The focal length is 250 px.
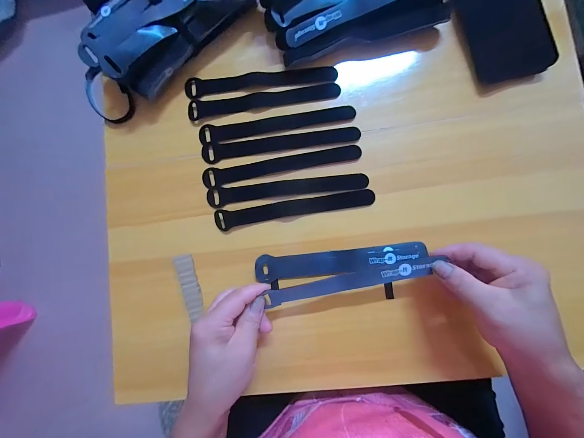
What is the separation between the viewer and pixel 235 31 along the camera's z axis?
0.345 metres

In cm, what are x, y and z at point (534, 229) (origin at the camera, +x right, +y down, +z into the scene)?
(43.8, 1.9, 45.1)

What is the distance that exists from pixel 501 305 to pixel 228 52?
41.5 cm

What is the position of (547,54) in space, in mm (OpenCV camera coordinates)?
(299, -193, 293)

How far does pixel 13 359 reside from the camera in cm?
93.2

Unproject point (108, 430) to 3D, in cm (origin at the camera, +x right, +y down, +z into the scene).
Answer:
(-85.5, 98.5, 116.5)

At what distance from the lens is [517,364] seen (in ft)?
0.716

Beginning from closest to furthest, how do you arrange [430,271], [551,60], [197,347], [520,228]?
[197,347] → [430,271] → [551,60] → [520,228]

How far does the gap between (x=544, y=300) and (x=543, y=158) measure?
342 millimetres

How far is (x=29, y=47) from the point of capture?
0.954 meters

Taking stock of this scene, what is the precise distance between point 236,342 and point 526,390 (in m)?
0.269

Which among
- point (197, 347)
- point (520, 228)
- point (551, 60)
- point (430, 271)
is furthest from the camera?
point (520, 228)

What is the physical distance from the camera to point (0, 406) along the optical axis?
3.030 feet

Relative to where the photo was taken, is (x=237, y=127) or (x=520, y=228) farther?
(x=520, y=228)

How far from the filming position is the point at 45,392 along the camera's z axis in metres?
1.031

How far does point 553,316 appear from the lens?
197mm

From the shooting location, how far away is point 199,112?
1.068 feet

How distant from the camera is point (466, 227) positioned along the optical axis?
0.574 m

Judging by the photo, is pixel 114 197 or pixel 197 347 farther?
pixel 114 197

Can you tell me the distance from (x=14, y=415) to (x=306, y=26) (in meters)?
1.602

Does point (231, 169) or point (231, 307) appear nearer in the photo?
point (231, 307)

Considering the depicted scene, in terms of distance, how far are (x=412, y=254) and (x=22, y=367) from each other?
57.19 inches

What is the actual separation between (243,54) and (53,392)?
152.1cm
